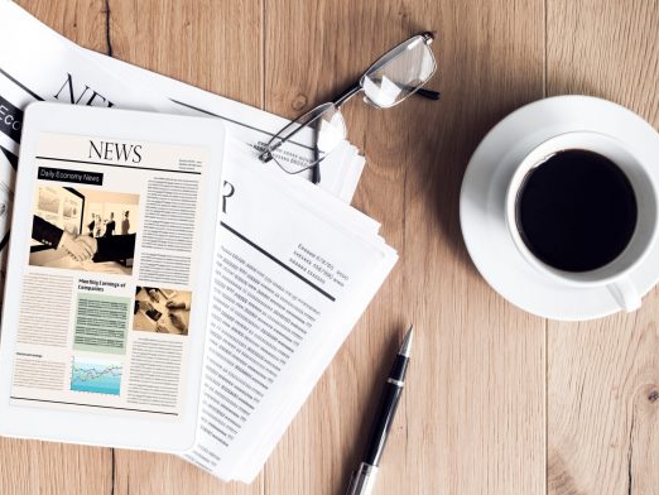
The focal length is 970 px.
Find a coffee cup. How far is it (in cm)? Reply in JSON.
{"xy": [583, 212], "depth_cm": 60.0}
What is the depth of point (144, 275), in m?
0.632
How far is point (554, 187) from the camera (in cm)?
60.0
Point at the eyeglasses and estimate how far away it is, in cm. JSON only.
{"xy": [376, 94], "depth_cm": 63.5}
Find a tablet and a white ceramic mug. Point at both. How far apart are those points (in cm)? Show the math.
Tablet: at (109, 277), depth ≈ 63.1 cm
White ceramic mug: at (640, 229), depth ≈ 58.5 cm
Gap across the image ≈ 32.7 cm
Depth gap = 63.1 - 58.5 = 4.6 cm
Distance = sqrt(gap across the image^2 + depth gap^2) = sqrt(32.7^2 + 4.6^2) = 33.0 cm
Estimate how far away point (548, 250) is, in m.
0.598
